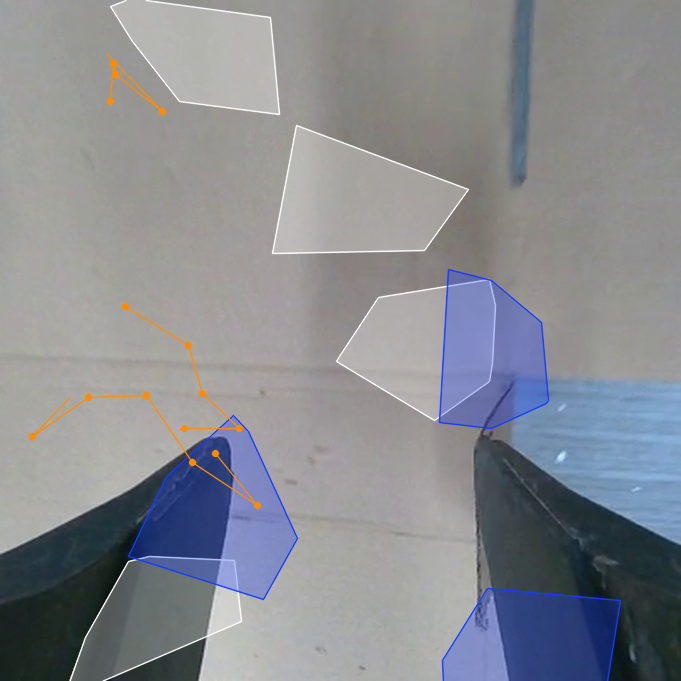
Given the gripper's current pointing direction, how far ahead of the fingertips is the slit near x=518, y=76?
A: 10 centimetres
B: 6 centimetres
A

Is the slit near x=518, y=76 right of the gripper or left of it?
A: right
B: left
A

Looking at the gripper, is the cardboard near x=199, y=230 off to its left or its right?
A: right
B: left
B

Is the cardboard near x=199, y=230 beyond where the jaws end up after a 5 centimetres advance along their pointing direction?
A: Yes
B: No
A

